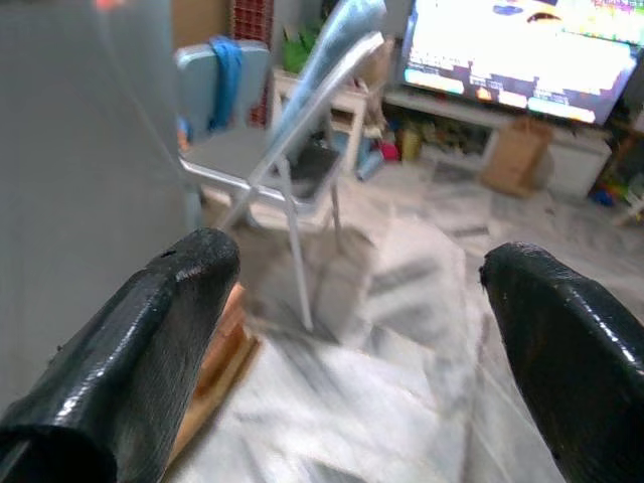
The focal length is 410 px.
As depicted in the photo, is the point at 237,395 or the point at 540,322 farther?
the point at 237,395

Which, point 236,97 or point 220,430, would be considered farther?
point 236,97

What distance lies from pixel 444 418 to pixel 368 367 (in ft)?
0.729

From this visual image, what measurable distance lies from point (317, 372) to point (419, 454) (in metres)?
0.307

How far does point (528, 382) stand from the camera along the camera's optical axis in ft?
0.272

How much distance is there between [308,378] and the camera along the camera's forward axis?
1047mm

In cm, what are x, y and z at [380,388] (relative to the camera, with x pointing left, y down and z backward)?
(-15.9, 39.5, -105.0)

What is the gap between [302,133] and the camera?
87.7 centimetres

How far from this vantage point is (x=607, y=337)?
0.063m

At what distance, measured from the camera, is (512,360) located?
91 millimetres

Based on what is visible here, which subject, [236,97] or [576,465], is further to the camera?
[236,97]

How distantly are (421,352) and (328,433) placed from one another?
0.374 m

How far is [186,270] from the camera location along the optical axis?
0.251 feet

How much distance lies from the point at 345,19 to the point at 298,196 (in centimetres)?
41.4

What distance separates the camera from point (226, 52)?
113.6cm

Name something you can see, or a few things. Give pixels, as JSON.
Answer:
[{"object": "chair", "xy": [301, 151]}]

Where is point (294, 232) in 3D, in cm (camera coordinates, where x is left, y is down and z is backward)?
(6.2, -0.8, -100.4)

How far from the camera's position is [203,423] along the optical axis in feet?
2.994
